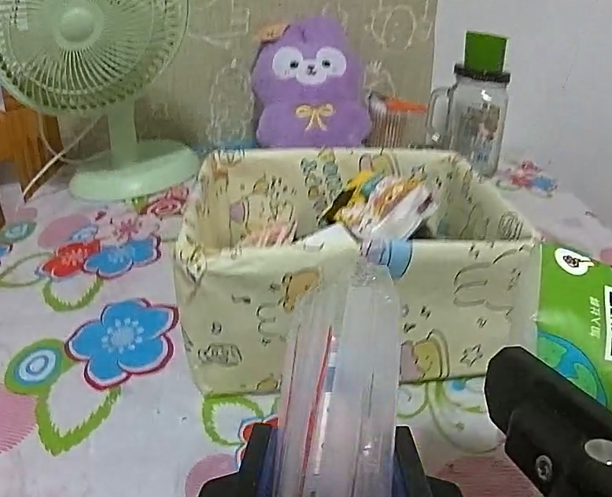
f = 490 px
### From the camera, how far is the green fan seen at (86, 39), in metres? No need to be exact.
0.40 m

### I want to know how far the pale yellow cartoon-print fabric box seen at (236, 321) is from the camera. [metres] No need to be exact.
0.24 m

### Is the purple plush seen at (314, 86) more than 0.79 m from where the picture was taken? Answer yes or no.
no

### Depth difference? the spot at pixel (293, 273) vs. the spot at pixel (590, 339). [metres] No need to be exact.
0.13 m

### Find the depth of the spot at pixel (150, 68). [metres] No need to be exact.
0.46 m

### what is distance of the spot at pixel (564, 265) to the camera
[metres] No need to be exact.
0.12 m

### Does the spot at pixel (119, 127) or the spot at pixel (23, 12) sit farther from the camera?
the spot at pixel (119, 127)

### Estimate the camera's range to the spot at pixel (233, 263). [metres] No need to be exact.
0.22 m

